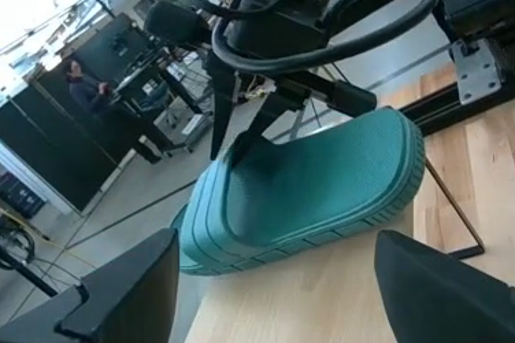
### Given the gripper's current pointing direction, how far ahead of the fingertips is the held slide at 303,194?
21.5 centimetres

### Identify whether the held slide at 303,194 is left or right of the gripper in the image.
Right

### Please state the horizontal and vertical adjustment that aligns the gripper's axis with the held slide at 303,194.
3.9 centimetres right; 7.7 centimetres down

